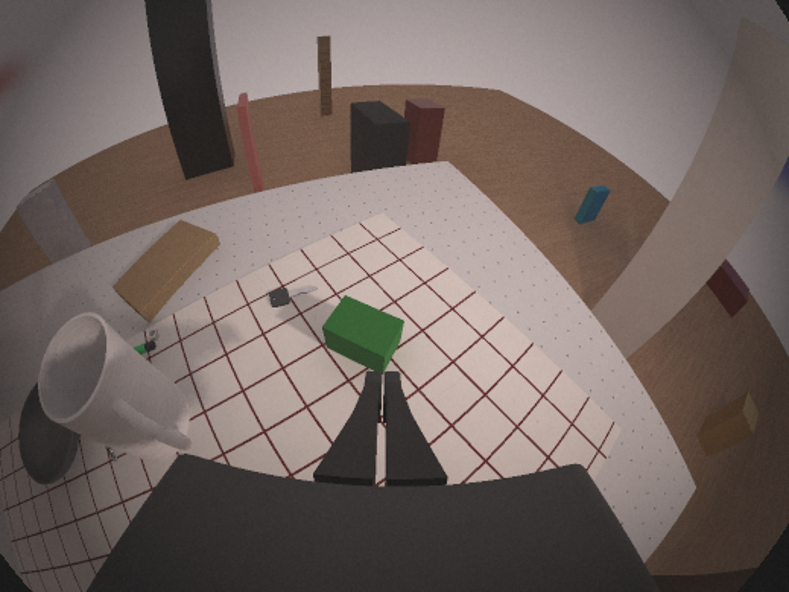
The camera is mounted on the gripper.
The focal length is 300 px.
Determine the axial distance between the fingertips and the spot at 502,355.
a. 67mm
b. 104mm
b. 104mm
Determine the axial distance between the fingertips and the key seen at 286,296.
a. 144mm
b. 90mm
a. 144mm
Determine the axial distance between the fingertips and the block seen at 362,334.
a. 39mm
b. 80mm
b. 80mm
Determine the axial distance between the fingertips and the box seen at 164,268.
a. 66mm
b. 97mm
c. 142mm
c. 142mm
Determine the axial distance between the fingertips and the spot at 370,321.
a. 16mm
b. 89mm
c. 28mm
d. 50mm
b. 89mm
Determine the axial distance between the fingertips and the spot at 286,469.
12mm
